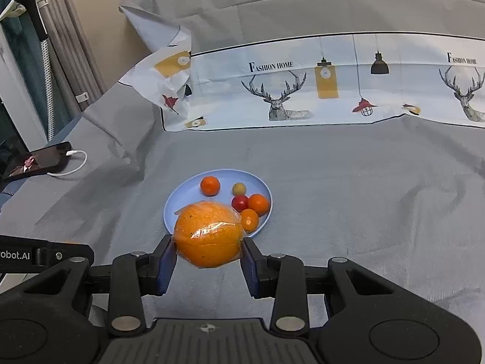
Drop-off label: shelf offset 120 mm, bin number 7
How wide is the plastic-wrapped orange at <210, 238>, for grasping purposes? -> approximately 34 mm
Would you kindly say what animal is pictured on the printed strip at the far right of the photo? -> A deer with antlers
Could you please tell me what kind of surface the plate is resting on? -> A plain grey covering
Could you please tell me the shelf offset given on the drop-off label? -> The shelf offset is 120 mm.
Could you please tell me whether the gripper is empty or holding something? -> Holding something
